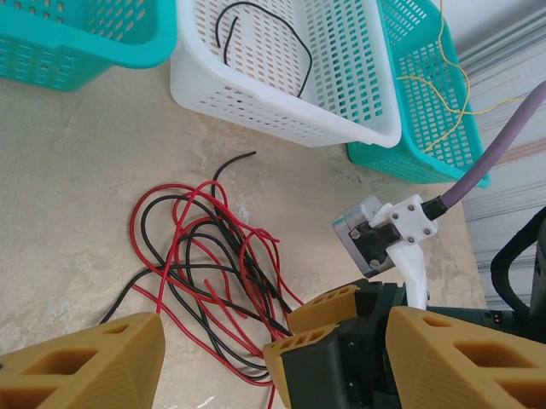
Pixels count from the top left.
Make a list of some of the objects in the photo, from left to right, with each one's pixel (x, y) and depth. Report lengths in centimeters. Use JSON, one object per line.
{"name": "teal plastic basket", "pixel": [63, 45], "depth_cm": 16.1}
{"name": "black wire", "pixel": [182, 273], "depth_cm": 27.5}
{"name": "red wire", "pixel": [213, 192], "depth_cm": 31.5}
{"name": "white plastic basket", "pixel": [349, 95], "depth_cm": 41.1}
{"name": "teal plastic basket", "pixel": [413, 27], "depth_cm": 62.0}

